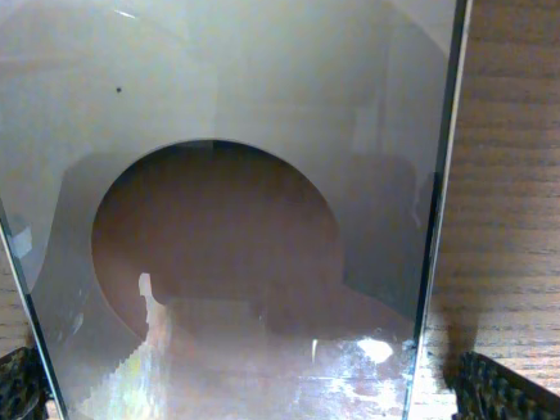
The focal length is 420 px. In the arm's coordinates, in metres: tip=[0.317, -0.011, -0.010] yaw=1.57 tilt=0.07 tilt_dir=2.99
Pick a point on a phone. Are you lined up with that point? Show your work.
Phone: at (233, 125)
Spot straight below the gripper: (257, 375)
Offset right in the picture ~ -0.005 m
Offset up in the picture ~ 0.056 m
Picture right, in the arm's axes = (cos(yaw), sin(yaw)) = (cos(1.57), sin(1.57)) = (0.001, 1.000)
Picture up, in the arm's axes = (-sin(yaw), cos(yaw)) = (-1.000, 0.001)
Move = offset right * picture right + offset up * picture up = -0.005 * (0.001, 1.000) + 0.056 * (-1.000, 0.001) = (-0.056, -0.005) m
New position = tip + move = (0.317, -0.011) + (-0.056, -0.005) = (0.261, -0.016) m
Distance to move = sqrt((-0.056)**2 + (-0.005)**2) = 0.056 m
Lined up (within 0.02 m)? 0.056 >= 0.02, so no
